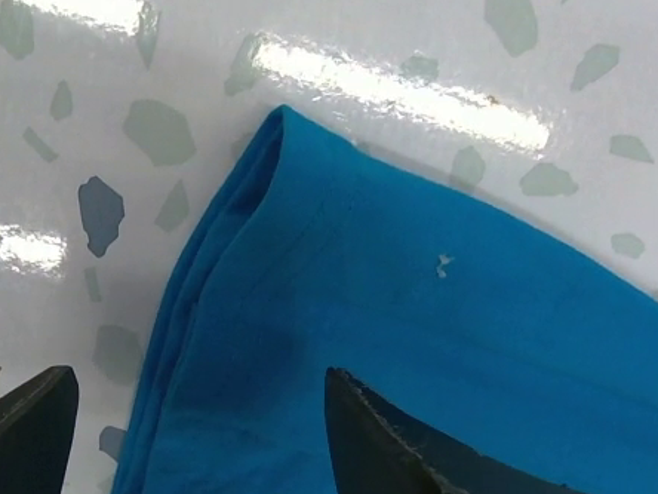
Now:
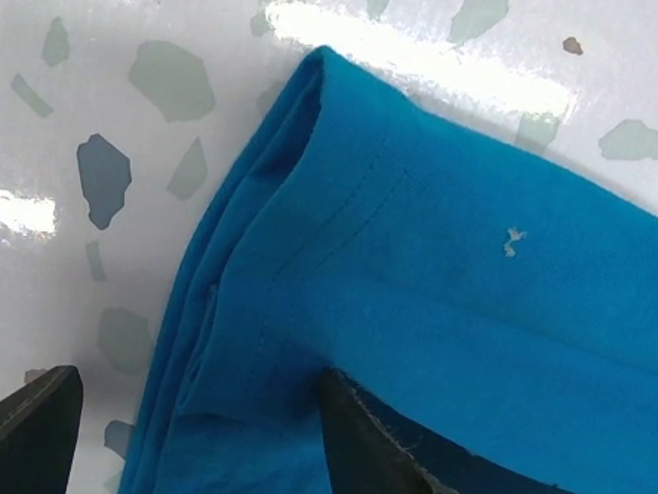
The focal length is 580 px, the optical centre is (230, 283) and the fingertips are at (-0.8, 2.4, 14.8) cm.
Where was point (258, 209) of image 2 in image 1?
[231, 240]
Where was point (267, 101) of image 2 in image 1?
[239, 149]
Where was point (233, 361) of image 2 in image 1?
[211, 371]
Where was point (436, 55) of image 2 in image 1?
[380, 111]
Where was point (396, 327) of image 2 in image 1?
[353, 339]
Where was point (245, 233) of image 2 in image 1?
[220, 260]
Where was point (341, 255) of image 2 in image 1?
[303, 278]
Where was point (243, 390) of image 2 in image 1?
[221, 396]
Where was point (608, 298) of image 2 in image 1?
[532, 313]
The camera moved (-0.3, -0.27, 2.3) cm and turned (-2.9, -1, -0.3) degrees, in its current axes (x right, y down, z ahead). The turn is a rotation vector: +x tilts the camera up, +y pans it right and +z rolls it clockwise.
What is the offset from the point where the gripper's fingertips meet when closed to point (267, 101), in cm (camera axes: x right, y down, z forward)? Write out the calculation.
In image 1: (239, 149)
Lens distortion: small
With the camera's turn undone = (239, 149) rotated by (2.9, 1, 0.3) degrees = (250, 118)
Disparity in x = 250 − 267 = -17 px
Pixels from centre = 250 − 230 = 20 px
Depth = (focal length × move right − pixels from centre × move ahead) / disparity = (580 × (-0.3) − 20 × 2.3) / (-17) = (-174 − 46) / (-17) = -220 / (-17) = 12.9 cm
Right of the camera = (x − centre x) × depth / focal length = (267 − 230) × 12.9 / 580 = 0.8 cm
Down from the camera = (y − centre y) × depth / focal length = (101 − 283) × 12.9 / 580 = -4.0 cm
Offset = (right, down, depth) − fingertips = (0.8, -4.0, 12.9) − (-0.8, 2.4, 14.8) = (1.6, -6.4, -1.9) cm
Would closing now pinch that exact spot? no
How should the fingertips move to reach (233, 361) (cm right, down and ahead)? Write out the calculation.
In image 1: (211, 371)
Lens distortion: small
With the camera's turn undone = (211, 371) rotated by (2.9, 1, 0.3) degrees = (221, 341)
Disparity in y = 341 − 361 = -20 px
Pixels from centre = 341 − 283 = 58 px
Depth = (focal length × move down − pixels from centre × move ahead) / disparity = (580 × (-0.27) − 58 × 2.3) / (-20) = (-156.6 − 133.4) / (-20) = -290 / (-20) = 14.5 cm
Right of the camera = (x − centre x) × depth / focal length = (233 − 230) × 14.5 / 580 = 0.1 cm
Down from the camera = (y − centre y) × depth / focal length = (361 − 283) × 14.5 / 580 = 1.9 cm
Offset = (right, down, depth) − fingertips = (0.1, 1.9, 14.5) − (-0.8, 2.4, 14.8) = (0.9, -0.5, -0.3) cm
Would closing now pinch that exact spot? yes
